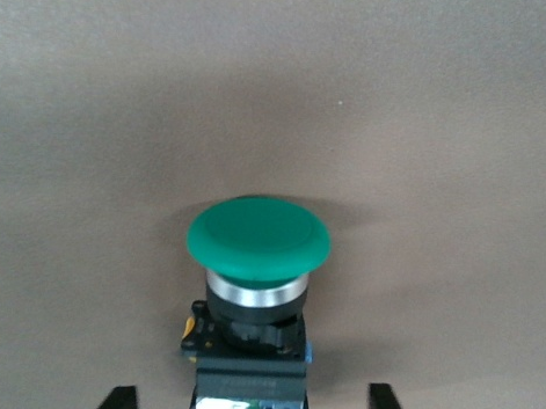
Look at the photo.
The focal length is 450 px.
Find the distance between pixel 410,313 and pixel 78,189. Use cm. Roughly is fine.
Just about 12 centimeters.

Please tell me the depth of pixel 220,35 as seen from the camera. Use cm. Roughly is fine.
Roughly 12 centimeters from the viewpoint.

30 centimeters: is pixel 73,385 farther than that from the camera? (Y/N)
N

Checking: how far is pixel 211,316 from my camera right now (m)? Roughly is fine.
About 0.14 meters.

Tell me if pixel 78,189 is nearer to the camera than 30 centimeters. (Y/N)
Y

